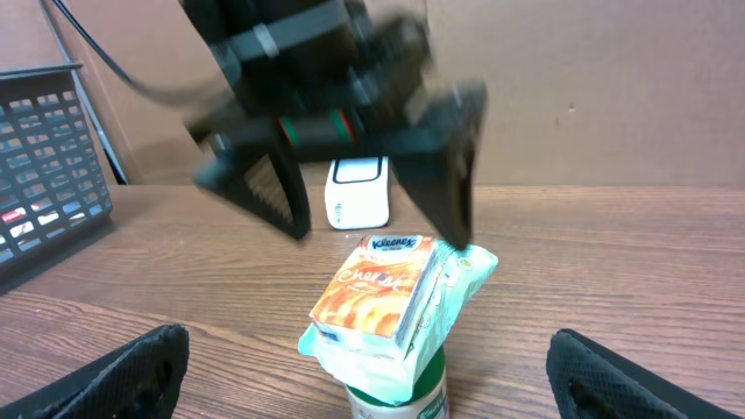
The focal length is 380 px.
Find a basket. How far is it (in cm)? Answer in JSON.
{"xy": [55, 201], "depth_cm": 57.6}
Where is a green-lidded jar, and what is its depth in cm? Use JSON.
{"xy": [425, 400], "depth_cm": 21.5}
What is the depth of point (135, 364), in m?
0.075
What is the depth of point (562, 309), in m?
0.346
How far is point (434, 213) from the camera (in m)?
0.160
